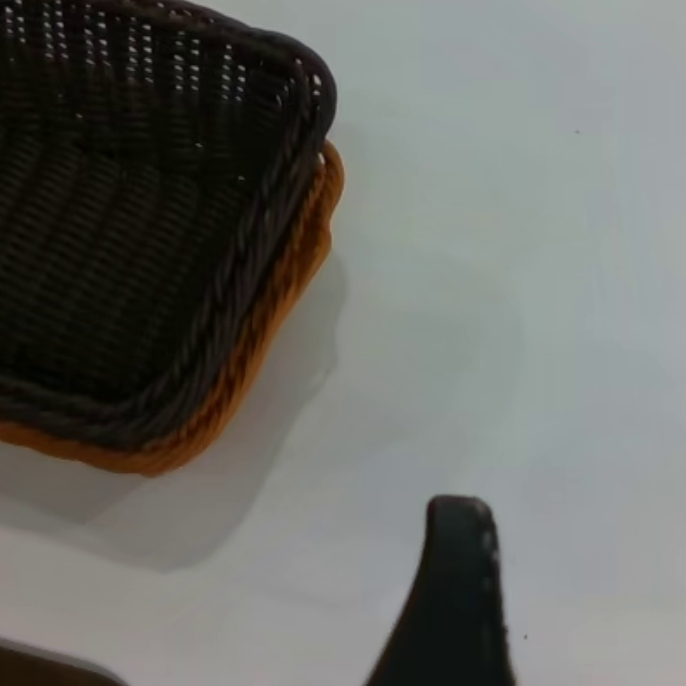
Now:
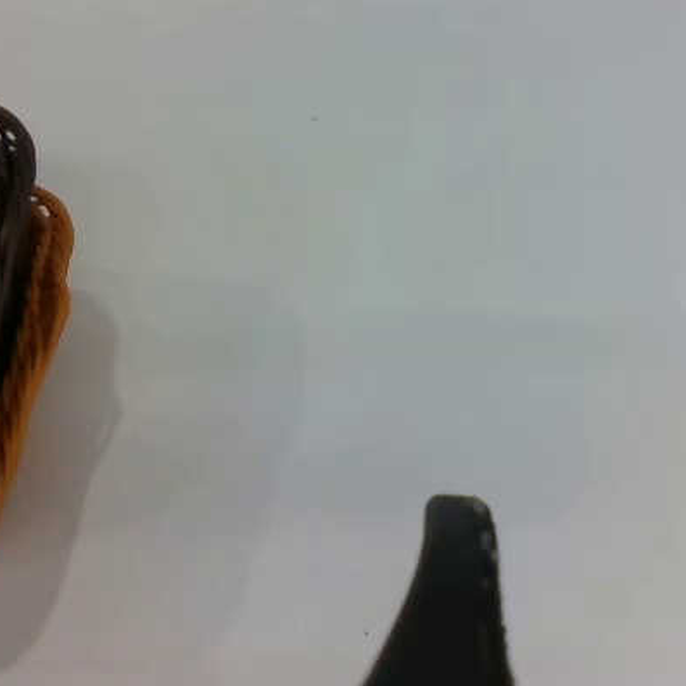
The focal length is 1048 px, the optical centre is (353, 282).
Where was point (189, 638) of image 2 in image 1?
[359, 591]
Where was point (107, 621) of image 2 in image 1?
[289, 551]
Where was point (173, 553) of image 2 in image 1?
[362, 508]
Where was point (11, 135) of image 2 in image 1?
[317, 80]
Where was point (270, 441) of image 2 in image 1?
[475, 430]
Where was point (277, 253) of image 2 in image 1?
[522, 253]
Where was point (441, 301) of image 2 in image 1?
[677, 342]
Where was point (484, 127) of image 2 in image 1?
out of view
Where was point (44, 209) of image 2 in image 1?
[321, 157]
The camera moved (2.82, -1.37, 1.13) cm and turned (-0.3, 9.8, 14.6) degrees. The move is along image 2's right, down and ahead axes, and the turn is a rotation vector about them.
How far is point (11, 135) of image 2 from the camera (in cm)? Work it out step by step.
In image 1: (317, 80)
Lens distortion: small
Corrected for the turn = (317, 80) rotated by (0.3, -9.8, -14.6) degrees = (84, 108)
Shift in x = 84 - 11 = 73 px
Pixels from centre = 84 - 353 = -269 px
Depth = (focal length * move right - pixels from centre * move ahead) / shift = (1048 * 2.82 - (-269) * 1.13) / 73 = (2955.36 - (-303.97)) / 73 = 3259.33 / 73 = 44.6 cm
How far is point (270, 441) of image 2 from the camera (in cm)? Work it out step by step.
In image 1: (475, 430)
Lens distortion: small
Corrected for the turn = (475, 430) rotated by (0.3, -9.8, -14.6) degrees = (329, 411)
Shift in x = 329 - 270 = 59 px
Pixels from centre = 329 - 353 = -24 px
Depth = (focal length * move right - pixels from centre * move ahead) / shift = (1048 * 2.82 - (-24) * 1.13) / 59 = (2955.36 - (-27.12)) / 59 = 2982.48 / 59 = 50.6 cm
